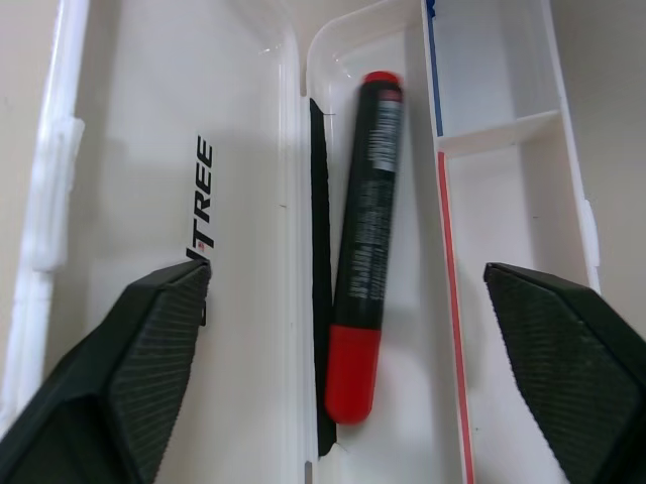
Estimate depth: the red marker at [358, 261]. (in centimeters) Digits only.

13.7

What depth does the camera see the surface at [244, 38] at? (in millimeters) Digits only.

156

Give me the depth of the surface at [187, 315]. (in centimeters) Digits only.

8.3

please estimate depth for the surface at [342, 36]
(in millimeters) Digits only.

173

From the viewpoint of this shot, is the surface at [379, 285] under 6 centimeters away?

no

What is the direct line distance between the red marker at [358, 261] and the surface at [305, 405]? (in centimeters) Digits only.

5.2

